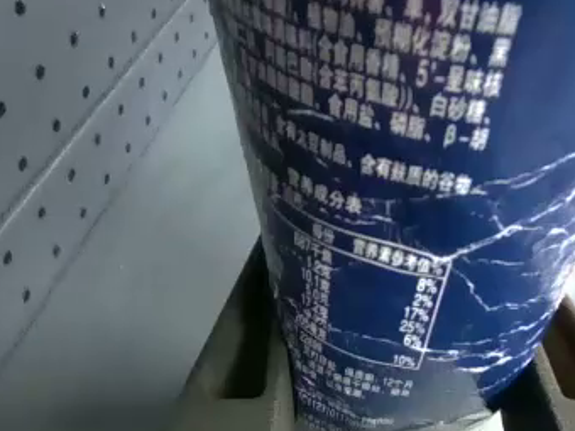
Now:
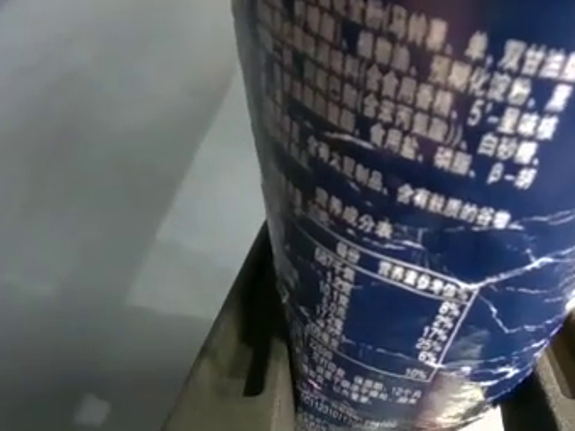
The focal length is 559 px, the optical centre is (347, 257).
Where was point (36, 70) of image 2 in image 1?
[220, 177]
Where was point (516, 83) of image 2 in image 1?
moved
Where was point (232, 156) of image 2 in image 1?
hidden
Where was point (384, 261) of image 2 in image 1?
moved
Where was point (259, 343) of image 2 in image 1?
on the gripper
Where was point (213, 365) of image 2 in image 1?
on the gripper
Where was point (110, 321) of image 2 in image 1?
out of view
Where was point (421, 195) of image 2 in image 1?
moved
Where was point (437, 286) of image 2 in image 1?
moved
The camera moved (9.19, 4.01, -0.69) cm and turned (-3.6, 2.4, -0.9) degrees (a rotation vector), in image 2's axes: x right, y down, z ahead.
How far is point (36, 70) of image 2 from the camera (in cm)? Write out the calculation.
In image 1: (220, 177)
Lens distortion: small
With the camera's turn undone = (220, 177) rotated by (3.6, -2.4, 0.9) degrees = (195, 138)
Shift in x = 195 - 36 = 159 px
Pixels from centre = 195 - 347 = -152 px
Depth = (focal length · move right - pixels from centre · move ahead) / shift = (559 · 9.19 - (-152) · (-0.69)) / 159 = (5137.21 - 104.88) / 159 = 5032.33 / 159 = 31.6 cm
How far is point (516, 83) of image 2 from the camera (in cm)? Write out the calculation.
In image 1: it moved, so can't triangulate
Estimated depth ≈ 4.4 cm
